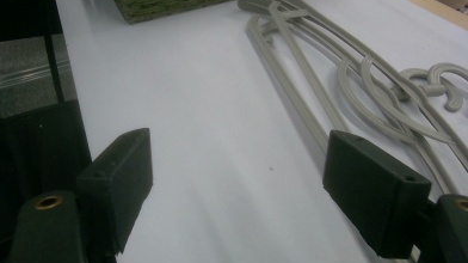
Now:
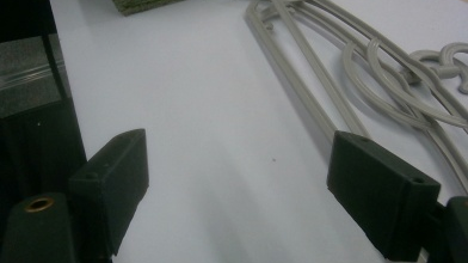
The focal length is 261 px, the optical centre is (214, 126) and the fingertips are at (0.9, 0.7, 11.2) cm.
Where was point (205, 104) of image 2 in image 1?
[206, 111]
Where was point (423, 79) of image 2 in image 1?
[412, 96]
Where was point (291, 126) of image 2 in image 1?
[288, 136]
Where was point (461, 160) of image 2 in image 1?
[445, 175]
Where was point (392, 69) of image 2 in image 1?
[383, 86]
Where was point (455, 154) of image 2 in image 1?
[440, 169]
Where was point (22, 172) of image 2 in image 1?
[23, 172]
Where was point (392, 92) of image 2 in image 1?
[383, 108]
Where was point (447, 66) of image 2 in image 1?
[434, 84]
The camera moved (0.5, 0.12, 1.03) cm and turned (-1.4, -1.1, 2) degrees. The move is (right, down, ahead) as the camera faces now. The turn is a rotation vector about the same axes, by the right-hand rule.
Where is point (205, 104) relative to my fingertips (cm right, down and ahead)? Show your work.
Same point in image 1: (206, 111)
Lens distortion: small
Without the rotation = (206, 111) rotated by (1.4, 1.1, -2) degrees = (210, 105)
Disparity in x = 210 - 205 = 5 px, too small to triangulate
Estimated depth ≈ 24.2 cm
Right of the camera = (x - centre x) * depth / focal length = (205 - 214) * 24.2 / 261 = -0.8 cm
Down from the camera = (y - centre y) * depth / focal length = (104 - 126) * 24.2 / 261 = -2.0 cm
From the fingertips = (right, down, depth) - fingertips = (-0.8, -2.0, 24.2) - (0.9, 0.7, 11.2) = (-1.7, -2.7, 13.0) cm
Between the fingers? no
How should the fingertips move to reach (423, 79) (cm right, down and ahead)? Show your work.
Same point in image 1: (412, 96)
Lens distortion: small
Without the rotation = (412, 96) rotated by (1.4, 1.1, -2) degrees = (419, 82)
Disparity in x = 419 - 423 = -4 px, too small to triangulate
Estimated depth ≈ 23.6 cm
Right of the camera ≈ 19.1 cm
Down from the camera ≈ -4.3 cm
From the fingertips = (right, down, depth) - fingertips = (19.1, -4.3, 23.6) - (0.9, 0.7, 11.2) = (18.2, -5.0, 12.4) cm
Between the fingers? no
